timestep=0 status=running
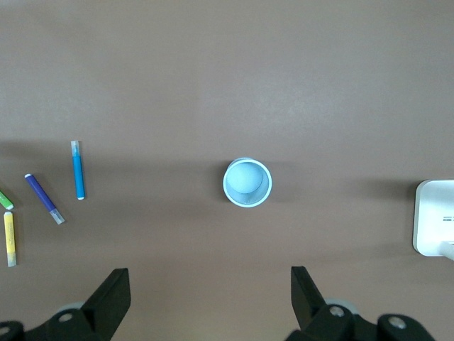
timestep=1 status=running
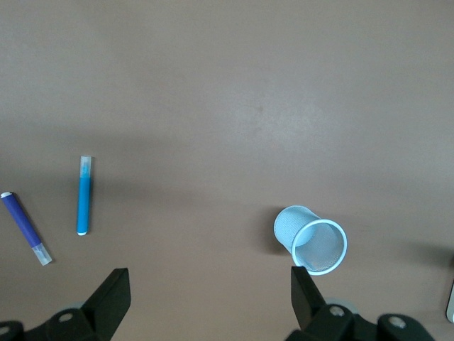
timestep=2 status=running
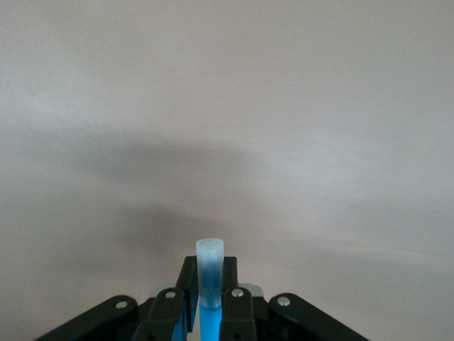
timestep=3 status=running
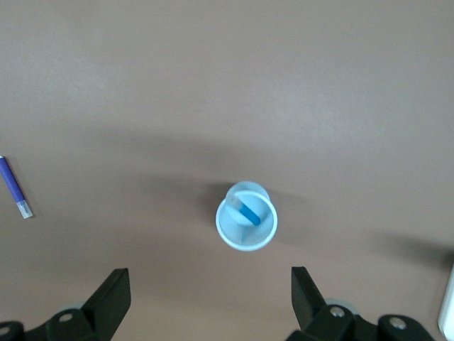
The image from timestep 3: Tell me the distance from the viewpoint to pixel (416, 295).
0.484m
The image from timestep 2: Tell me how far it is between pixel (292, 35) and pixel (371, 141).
0.120m
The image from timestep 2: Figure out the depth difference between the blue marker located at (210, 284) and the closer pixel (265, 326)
0.040m
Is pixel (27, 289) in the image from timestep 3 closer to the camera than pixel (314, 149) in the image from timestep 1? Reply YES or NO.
NO
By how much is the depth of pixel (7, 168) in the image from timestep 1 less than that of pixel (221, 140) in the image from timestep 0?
0.161m
